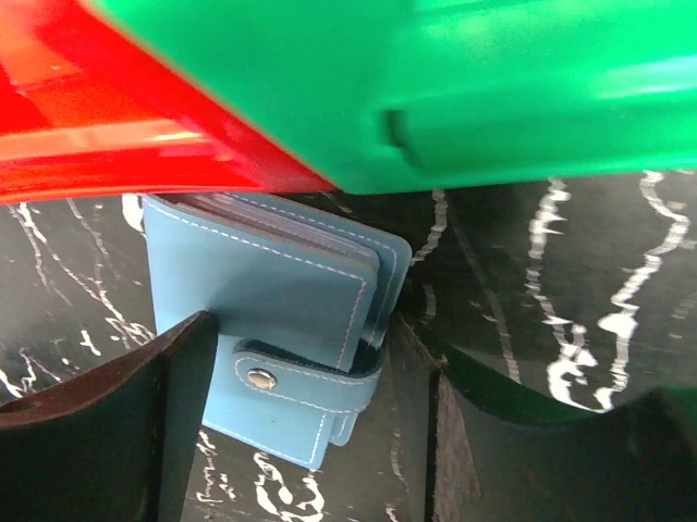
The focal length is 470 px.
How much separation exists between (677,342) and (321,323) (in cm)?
9.5

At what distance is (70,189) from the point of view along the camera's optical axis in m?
0.102

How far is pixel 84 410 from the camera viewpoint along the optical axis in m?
0.068

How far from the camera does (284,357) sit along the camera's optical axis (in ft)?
0.461

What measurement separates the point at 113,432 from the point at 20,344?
21.7 centimetres

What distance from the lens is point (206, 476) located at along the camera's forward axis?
26.3 cm

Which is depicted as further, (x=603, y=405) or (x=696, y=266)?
(x=603, y=405)

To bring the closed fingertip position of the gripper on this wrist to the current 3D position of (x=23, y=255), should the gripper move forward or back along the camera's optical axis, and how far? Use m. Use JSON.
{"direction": "forward", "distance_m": 0.042}

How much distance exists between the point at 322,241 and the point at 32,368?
0.218 m

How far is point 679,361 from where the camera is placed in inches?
5.18

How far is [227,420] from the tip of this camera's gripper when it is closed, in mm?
53

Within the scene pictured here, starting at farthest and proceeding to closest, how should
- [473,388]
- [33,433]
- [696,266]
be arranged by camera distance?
[696,266] → [473,388] → [33,433]

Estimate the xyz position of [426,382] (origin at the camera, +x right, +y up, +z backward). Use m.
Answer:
(0.015, -0.023, -0.092)

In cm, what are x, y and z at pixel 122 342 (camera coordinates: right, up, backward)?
(-10.2, -3.7, -20.6)

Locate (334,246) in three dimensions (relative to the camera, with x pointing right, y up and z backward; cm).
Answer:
(-0.4, 0.4, -12.4)

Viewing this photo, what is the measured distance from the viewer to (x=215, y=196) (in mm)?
128

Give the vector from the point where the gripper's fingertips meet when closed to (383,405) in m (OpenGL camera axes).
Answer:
(0.029, -0.035, -0.030)

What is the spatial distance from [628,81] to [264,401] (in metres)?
0.136

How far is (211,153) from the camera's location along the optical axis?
0.079 meters

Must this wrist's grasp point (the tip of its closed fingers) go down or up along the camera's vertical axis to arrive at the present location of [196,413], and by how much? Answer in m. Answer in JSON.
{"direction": "down", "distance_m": 0.020}

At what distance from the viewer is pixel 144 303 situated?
0.609 ft

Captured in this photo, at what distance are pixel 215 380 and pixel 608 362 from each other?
0.122 m

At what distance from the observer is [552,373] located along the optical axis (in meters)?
0.147

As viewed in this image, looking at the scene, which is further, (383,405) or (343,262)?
(383,405)

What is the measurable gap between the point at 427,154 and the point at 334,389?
87mm

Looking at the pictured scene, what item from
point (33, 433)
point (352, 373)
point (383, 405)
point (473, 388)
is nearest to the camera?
point (33, 433)
